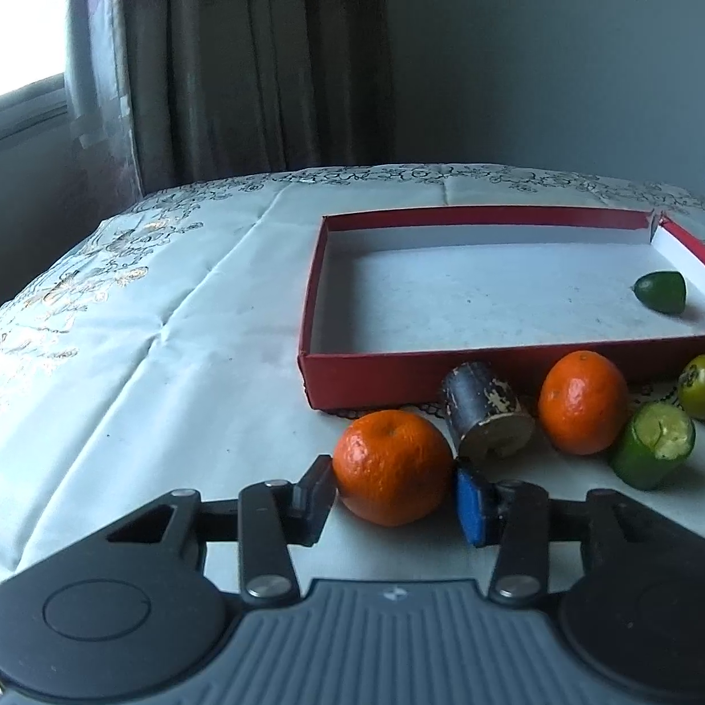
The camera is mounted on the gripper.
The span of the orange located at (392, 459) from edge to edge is 3.9 cm.
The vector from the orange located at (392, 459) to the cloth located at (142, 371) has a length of 18.9 cm.
